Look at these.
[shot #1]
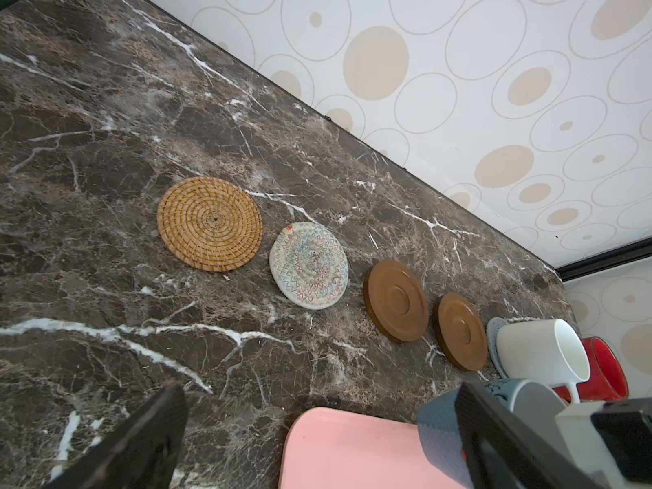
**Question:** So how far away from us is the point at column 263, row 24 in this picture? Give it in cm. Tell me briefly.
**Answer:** Roughly 41.8cm.

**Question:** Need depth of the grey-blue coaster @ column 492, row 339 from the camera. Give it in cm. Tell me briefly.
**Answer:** 46.5cm, roughly.

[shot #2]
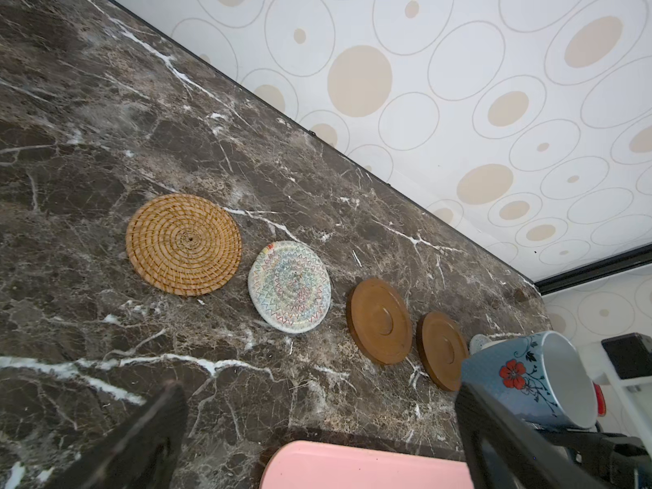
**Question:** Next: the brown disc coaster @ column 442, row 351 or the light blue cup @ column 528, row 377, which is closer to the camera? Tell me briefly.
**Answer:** The nearer one is the light blue cup.

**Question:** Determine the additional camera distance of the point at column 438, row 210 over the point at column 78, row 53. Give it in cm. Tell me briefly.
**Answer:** 34.6cm farther.

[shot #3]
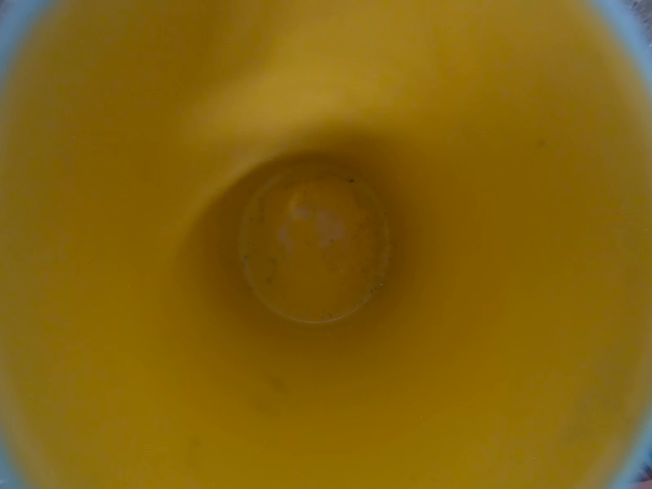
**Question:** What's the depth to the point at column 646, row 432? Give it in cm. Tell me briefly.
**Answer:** It's 4.2cm away.

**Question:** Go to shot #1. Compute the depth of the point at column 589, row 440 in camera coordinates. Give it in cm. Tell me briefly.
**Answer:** I'd estimate 16.0cm.

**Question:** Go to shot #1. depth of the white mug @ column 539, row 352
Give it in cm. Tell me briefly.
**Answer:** Estimated at 40.1cm.

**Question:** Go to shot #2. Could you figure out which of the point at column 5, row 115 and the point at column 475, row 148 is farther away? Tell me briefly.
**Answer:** That's the point at column 475, row 148.

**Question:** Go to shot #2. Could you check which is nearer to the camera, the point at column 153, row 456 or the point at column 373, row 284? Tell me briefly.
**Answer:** Closer: the point at column 153, row 456

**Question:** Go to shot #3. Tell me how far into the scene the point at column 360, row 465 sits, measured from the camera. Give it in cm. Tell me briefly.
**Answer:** 6.1cm from the camera.

